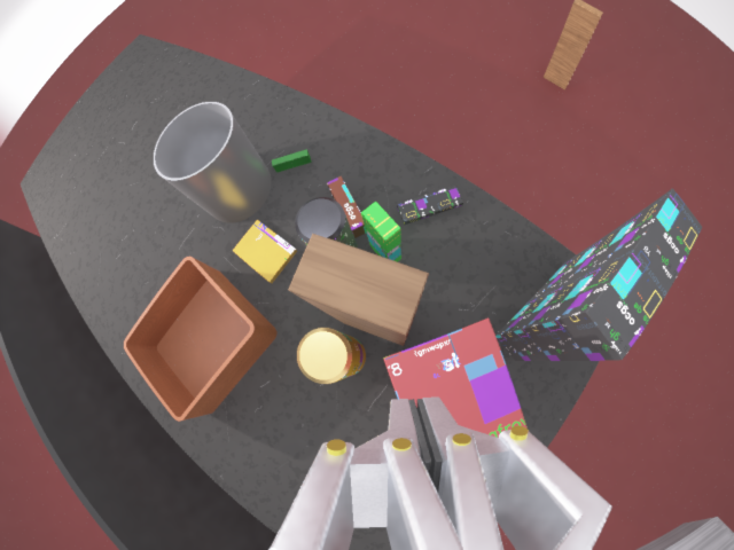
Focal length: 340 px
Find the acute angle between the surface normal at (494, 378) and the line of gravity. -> 0°.
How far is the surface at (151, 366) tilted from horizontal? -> 90°.
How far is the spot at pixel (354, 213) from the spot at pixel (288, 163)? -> 145 millimeters.
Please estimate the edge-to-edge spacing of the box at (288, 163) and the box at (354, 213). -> 65 millimeters.
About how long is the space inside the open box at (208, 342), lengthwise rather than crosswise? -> 160 millimeters.
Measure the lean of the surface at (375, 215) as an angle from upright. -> 89°.
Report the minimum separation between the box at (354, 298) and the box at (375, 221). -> 47 millimeters.
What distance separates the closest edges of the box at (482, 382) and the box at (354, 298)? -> 9 millimeters.
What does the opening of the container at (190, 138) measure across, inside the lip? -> 116 millimeters.
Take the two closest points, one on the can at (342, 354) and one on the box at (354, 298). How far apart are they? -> 13 millimeters.
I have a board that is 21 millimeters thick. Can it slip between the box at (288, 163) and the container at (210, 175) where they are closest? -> No.
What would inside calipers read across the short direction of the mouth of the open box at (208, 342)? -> 136 millimeters.
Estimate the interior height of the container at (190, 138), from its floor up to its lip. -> 141 millimeters.
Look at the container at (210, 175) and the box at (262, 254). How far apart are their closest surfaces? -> 18 millimeters.
